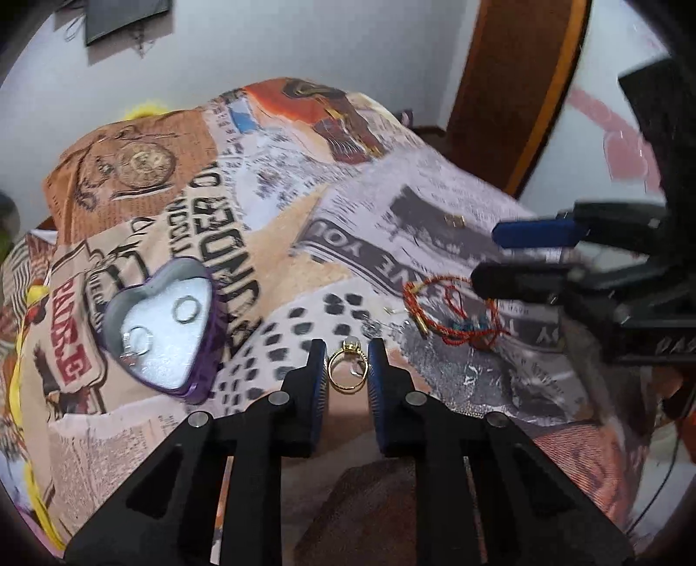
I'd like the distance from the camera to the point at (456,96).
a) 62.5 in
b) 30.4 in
a
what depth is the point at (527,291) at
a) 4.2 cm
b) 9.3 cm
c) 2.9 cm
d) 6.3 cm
b
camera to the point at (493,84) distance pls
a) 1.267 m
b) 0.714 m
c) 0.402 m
a
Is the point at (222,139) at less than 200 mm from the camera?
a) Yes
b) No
b
